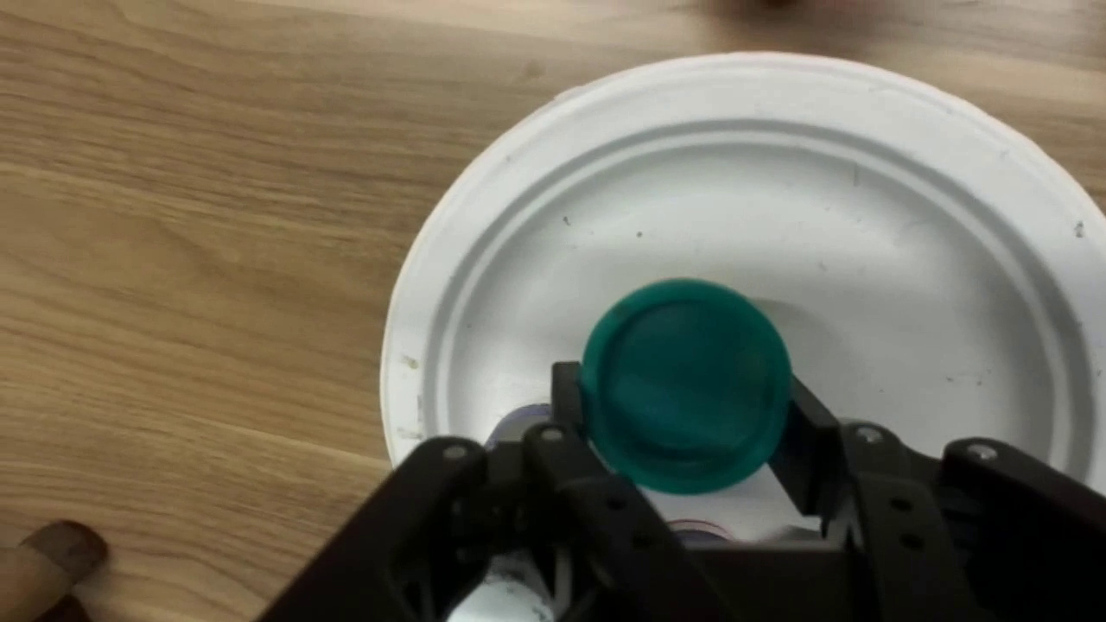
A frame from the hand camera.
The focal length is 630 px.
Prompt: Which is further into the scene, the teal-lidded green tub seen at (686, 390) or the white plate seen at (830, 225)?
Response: white plate

